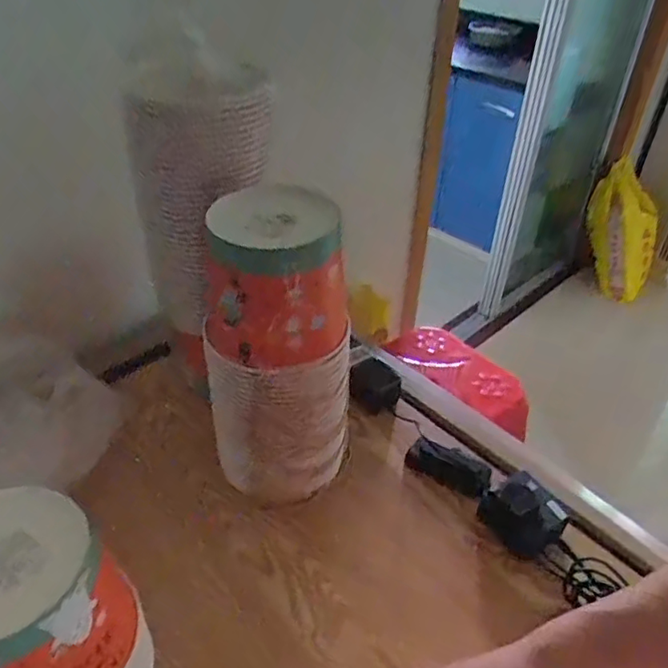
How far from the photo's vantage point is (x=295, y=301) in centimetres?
57.3

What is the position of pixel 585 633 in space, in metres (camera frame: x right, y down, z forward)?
(0.161, 0.192, 0.382)

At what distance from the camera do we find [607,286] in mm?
2487

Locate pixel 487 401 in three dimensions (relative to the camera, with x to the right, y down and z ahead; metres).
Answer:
(0.304, 0.134, 1.180)

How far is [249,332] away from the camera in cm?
60.6

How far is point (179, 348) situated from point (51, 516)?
36.4 centimetres

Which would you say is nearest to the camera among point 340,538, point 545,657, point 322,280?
point 545,657

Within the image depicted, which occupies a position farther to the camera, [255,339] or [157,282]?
[157,282]

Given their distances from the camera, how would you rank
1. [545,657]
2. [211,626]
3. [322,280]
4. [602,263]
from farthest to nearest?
1. [602,263]
2. [211,626]
3. [322,280]
4. [545,657]

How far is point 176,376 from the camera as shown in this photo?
0.84 m

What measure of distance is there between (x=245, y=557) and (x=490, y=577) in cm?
28.8

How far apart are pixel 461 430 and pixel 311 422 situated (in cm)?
25.7

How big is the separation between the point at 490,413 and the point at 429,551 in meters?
0.52

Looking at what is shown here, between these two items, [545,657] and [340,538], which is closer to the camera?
[545,657]

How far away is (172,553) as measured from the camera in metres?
0.72

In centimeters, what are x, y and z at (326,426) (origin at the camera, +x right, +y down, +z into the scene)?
(-0.9, 11.0, 70.6)

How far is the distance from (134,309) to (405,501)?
447mm

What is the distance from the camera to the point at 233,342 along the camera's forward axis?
61.6 cm

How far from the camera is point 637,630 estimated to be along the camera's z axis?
1.245 ft

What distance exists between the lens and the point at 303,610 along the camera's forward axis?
2.161 ft

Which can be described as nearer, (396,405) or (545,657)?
(545,657)

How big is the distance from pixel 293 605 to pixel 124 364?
1.330 ft

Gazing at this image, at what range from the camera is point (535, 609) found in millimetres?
664
